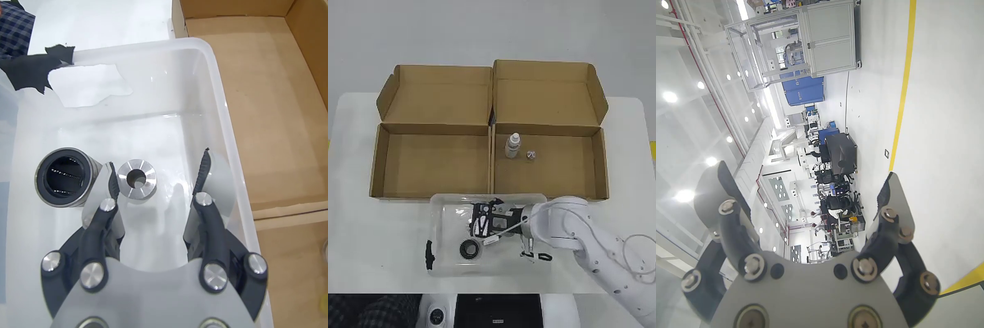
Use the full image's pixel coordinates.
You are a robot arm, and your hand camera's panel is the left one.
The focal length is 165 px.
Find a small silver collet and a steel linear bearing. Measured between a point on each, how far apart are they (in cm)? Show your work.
Small silver collet: pixel (136, 183), depth ≈ 16.5 cm
Steel linear bearing: pixel (64, 181), depth ≈ 16.4 cm
Offset in the image plane ≈ 7.3 cm
Depth offset = 16.5 − 16.4 = 0.1 cm
Total distance = √(offset in the image plane² + depth offset²) = √(7.3² + 0.1²) = 7.3 cm
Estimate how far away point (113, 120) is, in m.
0.225
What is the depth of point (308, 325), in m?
0.158
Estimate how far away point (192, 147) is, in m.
0.207
